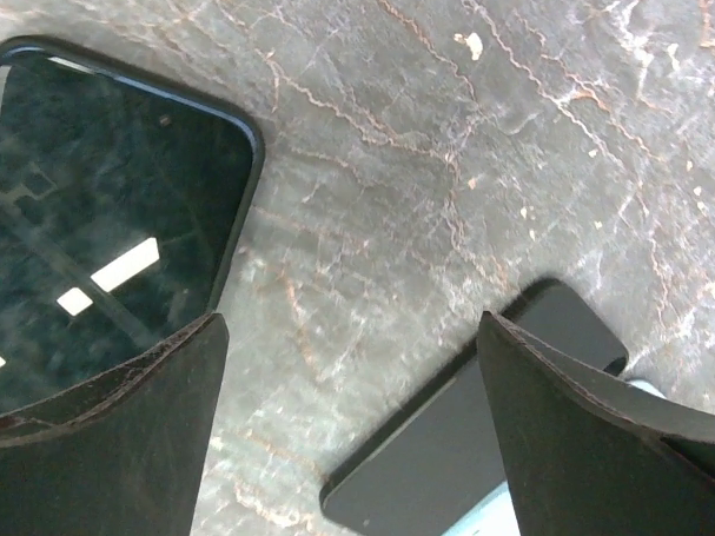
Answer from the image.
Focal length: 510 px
With a tolerance of 3 cm, is the gripper pointed at the phone at <119, 159>?
no
remaining end effector advance to the phone at <119, 159>? [centimetres]
3.8 cm or so.
